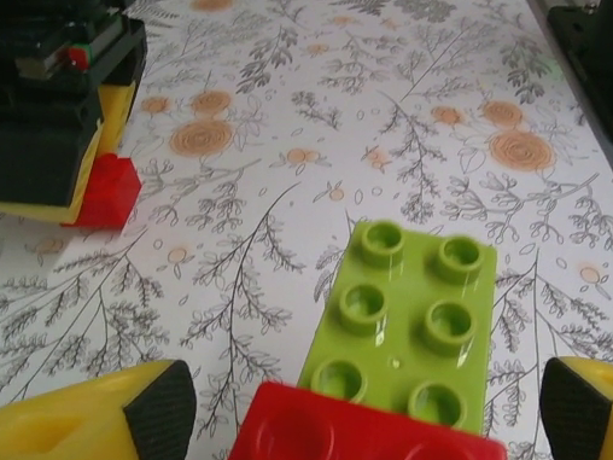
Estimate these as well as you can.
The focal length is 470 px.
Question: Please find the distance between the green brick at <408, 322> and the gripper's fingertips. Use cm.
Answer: 1.7

